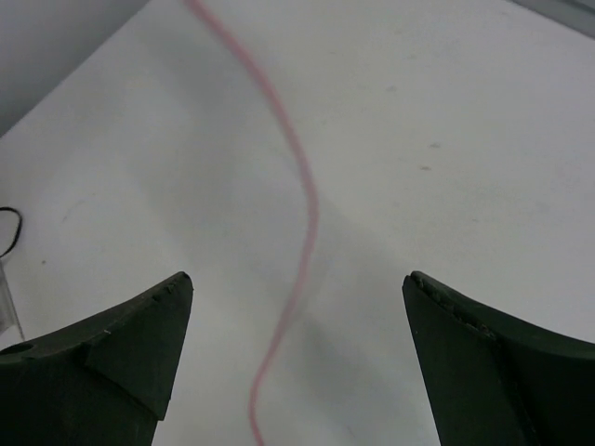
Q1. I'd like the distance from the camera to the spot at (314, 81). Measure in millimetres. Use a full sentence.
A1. The spot at (314, 81) sits 443 millimetres from the camera.

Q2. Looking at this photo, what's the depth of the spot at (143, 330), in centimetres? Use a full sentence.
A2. The z-distance from the camera to the spot at (143, 330) is 10.3 centimetres.

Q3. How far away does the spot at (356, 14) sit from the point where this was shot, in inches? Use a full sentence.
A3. The spot at (356, 14) has a depth from the camera of 18.1 inches.

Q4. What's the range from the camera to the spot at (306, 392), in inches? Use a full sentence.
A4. The estimated depth of the spot at (306, 392) from the camera is 12.8 inches.

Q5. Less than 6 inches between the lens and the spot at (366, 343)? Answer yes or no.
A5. No

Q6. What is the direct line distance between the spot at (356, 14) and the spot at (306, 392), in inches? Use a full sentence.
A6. In the real scene, the spot at (356, 14) and the spot at (306, 392) are separated by 17.4 inches, point to point.

